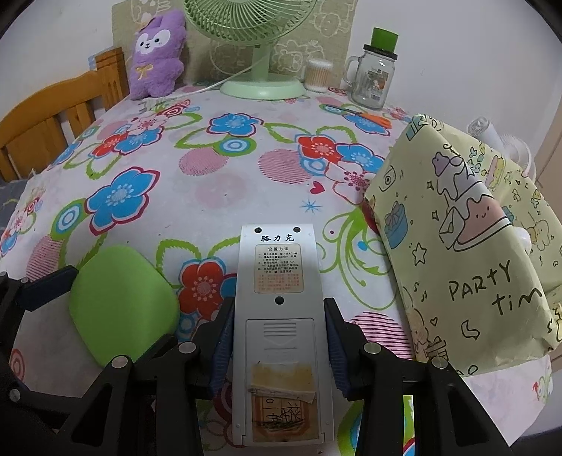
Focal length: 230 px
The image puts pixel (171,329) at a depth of 113 millimetres.
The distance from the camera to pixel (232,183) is 207 millimetres.
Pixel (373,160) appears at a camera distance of 266 millimetres.
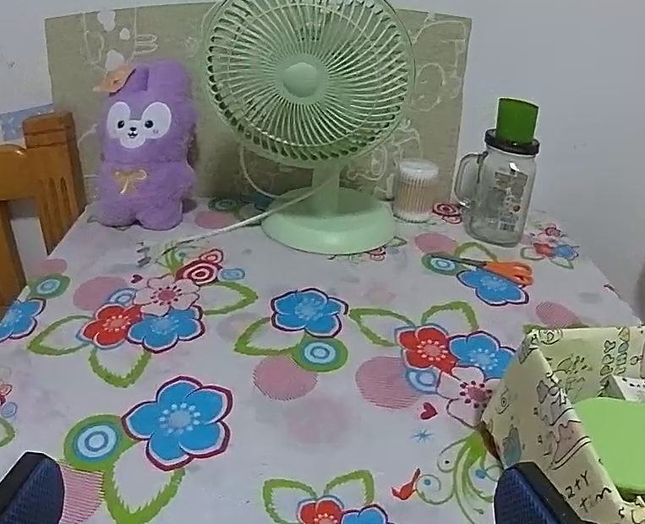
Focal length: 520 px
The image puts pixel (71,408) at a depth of 373 millimetres.
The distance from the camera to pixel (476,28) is 670 millimetres.
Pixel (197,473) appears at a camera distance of 331 millimetres.
